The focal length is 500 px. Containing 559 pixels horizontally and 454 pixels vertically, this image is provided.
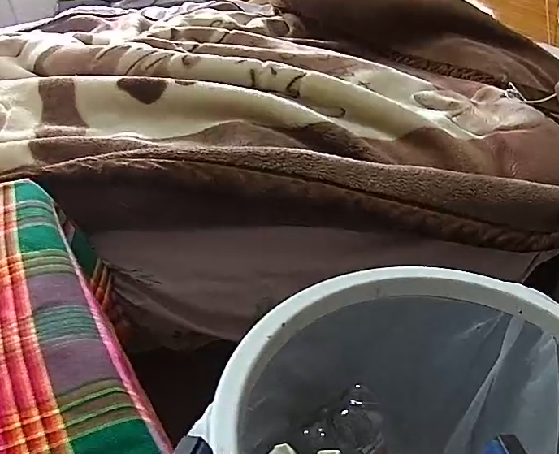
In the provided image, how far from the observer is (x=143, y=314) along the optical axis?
0.49 m

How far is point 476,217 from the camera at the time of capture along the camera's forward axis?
0.60 meters

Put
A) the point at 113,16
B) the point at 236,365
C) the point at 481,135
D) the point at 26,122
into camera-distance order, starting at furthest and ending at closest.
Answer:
the point at 113,16 → the point at 481,135 → the point at 26,122 → the point at 236,365

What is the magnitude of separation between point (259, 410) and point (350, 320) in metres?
0.08

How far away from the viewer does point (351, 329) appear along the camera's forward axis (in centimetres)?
28.7

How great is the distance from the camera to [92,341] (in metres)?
0.24

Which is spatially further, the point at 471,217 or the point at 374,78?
the point at 374,78

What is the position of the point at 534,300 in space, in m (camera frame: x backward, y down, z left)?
(-0.281, 0.042, -0.158)

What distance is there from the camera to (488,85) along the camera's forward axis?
33.97 inches

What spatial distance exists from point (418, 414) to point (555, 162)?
564 millimetres

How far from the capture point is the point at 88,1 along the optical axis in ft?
6.52

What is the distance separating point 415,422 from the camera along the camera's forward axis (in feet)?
1.00

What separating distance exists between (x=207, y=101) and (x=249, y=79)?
0.338 ft

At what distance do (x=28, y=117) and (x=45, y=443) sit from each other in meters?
0.61

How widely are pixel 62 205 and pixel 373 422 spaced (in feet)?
1.10

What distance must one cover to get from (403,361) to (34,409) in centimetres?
21.8

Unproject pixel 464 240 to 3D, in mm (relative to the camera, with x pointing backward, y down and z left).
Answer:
(-591, 13, -227)

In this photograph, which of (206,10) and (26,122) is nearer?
(26,122)

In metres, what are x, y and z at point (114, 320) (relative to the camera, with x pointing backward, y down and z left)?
(-0.462, 0.085, 0.162)

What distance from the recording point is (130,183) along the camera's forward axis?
0.45 meters

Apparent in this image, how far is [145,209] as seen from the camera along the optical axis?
18.34 inches

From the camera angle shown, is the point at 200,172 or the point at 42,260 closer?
the point at 42,260

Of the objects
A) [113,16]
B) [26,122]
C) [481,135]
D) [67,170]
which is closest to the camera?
[67,170]
